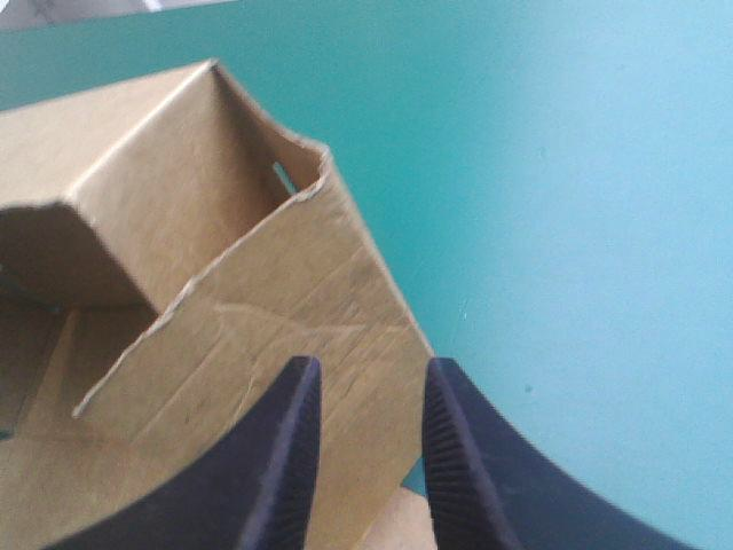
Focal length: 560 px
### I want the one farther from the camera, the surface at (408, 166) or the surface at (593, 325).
the surface at (408, 166)

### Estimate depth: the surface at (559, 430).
30.4 cm

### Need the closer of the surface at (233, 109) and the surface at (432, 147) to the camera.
the surface at (233, 109)

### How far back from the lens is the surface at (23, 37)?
71.4 cm

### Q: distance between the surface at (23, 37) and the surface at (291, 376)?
78.9 cm

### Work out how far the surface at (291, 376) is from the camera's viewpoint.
10.6 cm

